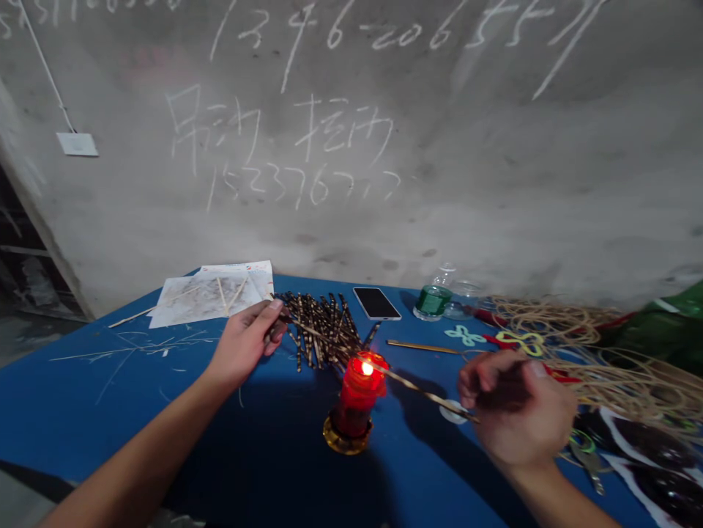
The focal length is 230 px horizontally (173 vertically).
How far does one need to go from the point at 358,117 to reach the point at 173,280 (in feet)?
2.404

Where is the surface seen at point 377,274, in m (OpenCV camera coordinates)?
(0.077, 0.044, 0.762)

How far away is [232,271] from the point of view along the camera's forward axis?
68.8 centimetres

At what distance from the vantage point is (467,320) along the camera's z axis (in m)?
0.598

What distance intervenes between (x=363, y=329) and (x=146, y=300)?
0.518m

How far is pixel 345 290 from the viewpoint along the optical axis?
0.680 meters

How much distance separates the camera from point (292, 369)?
1.184ft

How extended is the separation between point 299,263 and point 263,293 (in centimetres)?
20.4

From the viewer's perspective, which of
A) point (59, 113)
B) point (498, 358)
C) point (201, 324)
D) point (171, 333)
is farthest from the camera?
point (59, 113)

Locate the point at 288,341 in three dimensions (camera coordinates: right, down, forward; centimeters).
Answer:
(-12.2, 19.6, 42.1)

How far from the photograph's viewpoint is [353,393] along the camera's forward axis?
0.729 ft

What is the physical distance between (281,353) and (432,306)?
1.138ft

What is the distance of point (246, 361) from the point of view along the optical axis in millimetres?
225

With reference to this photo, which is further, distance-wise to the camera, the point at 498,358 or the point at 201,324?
the point at 201,324

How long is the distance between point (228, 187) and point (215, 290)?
1.297ft

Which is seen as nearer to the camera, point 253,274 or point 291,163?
point 291,163

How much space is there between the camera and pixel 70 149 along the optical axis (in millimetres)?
535

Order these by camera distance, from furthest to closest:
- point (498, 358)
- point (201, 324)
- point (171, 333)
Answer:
point (201, 324) > point (171, 333) > point (498, 358)

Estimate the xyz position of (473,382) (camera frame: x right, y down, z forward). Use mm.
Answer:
(106, 141, 231)

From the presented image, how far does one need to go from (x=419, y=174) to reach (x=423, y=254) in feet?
0.944

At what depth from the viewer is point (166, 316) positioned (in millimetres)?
424

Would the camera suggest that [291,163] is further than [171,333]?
Yes

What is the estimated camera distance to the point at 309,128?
0.544 m
